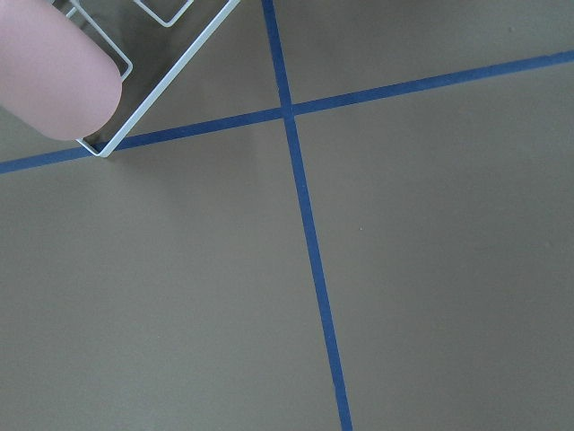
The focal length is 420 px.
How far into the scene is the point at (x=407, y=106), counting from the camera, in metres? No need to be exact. 0.37 metres
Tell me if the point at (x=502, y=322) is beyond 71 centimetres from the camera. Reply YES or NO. NO
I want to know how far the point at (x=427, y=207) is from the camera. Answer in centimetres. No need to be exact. 37 centimetres
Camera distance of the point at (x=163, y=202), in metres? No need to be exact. 0.38 metres
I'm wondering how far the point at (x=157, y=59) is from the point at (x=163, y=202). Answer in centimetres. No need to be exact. 13 centimetres
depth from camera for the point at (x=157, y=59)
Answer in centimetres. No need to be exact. 37 centimetres
